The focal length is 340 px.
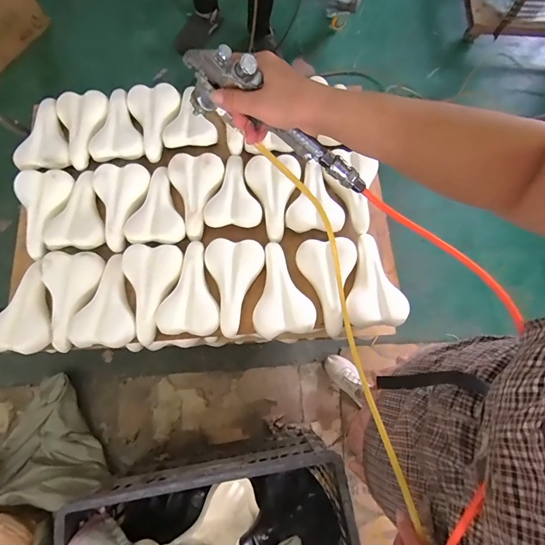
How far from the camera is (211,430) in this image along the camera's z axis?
116.8 centimetres

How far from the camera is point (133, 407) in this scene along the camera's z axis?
1181 millimetres

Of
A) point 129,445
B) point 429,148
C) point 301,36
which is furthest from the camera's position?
point 301,36

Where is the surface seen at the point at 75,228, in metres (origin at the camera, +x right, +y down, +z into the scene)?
(-0.523, -0.116, 0.911)

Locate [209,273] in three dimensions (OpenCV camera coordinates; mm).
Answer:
(-168, 2, 911)

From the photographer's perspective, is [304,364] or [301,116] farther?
[304,364]

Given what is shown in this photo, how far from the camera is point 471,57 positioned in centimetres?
157.0

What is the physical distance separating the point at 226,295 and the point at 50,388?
72.7 cm

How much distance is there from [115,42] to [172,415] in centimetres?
171.6

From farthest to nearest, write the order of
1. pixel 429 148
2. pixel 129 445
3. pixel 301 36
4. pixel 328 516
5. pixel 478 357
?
pixel 301 36 → pixel 129 445 → pixel 328 516 → pixel 478 357 → pixel 429 148

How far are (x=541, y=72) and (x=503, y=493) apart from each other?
2109 mm

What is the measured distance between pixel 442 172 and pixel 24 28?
1.881 metres

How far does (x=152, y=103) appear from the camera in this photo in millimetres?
1040

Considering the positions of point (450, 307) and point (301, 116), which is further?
point (450, 307)

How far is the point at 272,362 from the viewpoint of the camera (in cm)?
126.1

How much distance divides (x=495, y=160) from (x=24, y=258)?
1120 millimetres

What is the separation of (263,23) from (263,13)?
47mm

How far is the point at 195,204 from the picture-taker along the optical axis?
0.948 m

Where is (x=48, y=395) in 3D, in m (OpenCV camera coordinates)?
(-0.731, 0.401, 1.122)

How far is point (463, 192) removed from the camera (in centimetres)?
34.4

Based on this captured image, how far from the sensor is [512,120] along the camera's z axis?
0.308m

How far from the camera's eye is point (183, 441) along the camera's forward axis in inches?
44.56

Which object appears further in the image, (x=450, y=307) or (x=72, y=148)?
(x=450, y=307)
